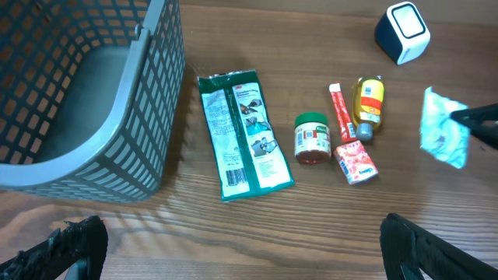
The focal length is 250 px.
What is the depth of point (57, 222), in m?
0.446
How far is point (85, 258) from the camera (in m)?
0.078
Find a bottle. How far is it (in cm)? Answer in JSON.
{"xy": [369, 88], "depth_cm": 54.2}
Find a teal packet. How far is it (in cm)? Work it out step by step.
Pixel: (251, 162)
Edge pixels: (211, 140), (271, 127)
Span in pixels = √((271 - 211)² + (140 - 127)²) = 61 px
Actual span ≈ 12.3 cm
Depth = focal length · actual span / span in pixels = 250 · 12.3 / 61 = 50.4 cm
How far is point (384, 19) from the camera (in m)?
0.605
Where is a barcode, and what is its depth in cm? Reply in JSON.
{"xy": [236, 175], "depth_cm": 47.5}
